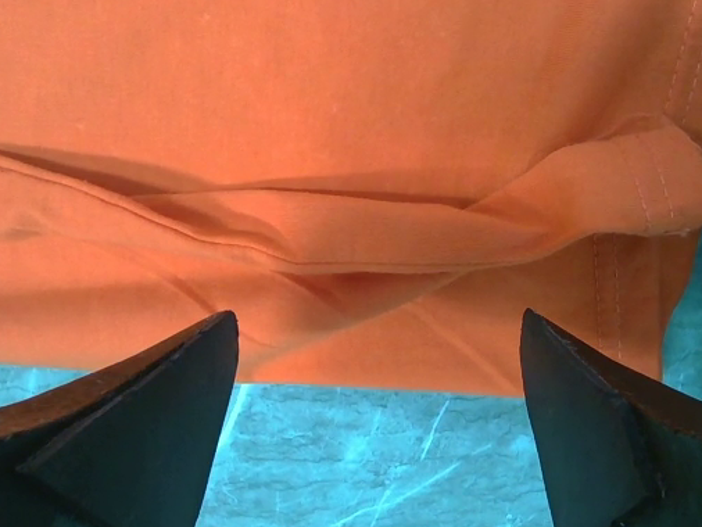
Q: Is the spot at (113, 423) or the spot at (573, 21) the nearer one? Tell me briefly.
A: The spot at (113, 423) is nearer.
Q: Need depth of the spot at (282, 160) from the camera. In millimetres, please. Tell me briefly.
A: It's about 183 mm away.
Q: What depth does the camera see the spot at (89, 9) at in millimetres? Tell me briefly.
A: Somewhere near 173 mm.
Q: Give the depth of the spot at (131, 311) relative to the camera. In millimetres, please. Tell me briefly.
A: 211 mm.
